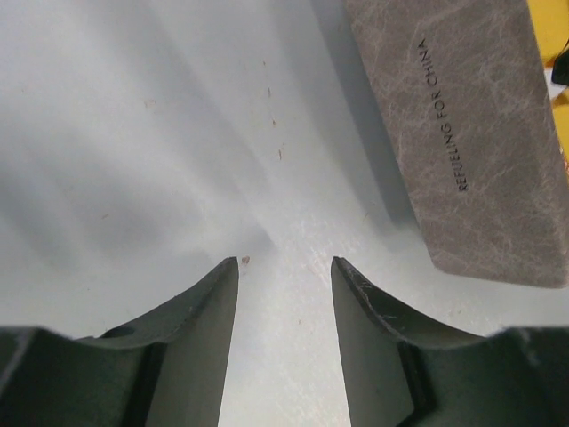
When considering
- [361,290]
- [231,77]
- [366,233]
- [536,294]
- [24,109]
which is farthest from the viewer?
[536,294]

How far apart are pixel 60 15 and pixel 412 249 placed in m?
0.20

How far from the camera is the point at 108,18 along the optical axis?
141mm

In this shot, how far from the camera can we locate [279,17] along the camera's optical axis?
0.17 meters

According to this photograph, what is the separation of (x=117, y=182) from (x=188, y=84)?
0.173 feet

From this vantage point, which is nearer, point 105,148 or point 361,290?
point 361,290

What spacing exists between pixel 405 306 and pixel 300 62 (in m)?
0.13

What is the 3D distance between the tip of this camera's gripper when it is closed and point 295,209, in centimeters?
3.4

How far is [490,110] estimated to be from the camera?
14.1 cm

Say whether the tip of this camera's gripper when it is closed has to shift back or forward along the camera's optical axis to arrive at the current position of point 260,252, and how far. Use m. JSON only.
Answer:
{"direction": "forward", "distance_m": 0.021}

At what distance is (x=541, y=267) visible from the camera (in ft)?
0.50

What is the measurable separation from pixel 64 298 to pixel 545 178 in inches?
7.92

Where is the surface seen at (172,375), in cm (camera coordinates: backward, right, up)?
(-6.6, -2.2, -3.0)

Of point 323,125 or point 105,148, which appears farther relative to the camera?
point 323,125

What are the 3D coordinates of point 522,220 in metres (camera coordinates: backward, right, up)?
(-0.151, 0.102, -0.001)

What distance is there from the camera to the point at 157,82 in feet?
0.49

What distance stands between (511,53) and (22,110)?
0.19 meters

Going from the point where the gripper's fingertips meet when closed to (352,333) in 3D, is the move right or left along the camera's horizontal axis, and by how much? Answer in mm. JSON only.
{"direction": "right", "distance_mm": 20}

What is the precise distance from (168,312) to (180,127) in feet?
0.31

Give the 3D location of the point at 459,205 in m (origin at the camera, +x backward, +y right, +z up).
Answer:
(-0.173, 0.085, 0.006)

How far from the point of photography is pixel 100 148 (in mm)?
143

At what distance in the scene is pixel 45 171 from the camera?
0.14 m

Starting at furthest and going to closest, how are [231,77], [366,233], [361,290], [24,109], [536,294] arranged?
[536,294], [366,233], [231,77], [24,109], [361,290]

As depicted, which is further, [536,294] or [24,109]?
[536,294]

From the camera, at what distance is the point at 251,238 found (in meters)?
0.17

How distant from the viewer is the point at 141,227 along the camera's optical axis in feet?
0.49

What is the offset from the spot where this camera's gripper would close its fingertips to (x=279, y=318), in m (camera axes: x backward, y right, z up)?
(-0.027, -0.003, -0.033)
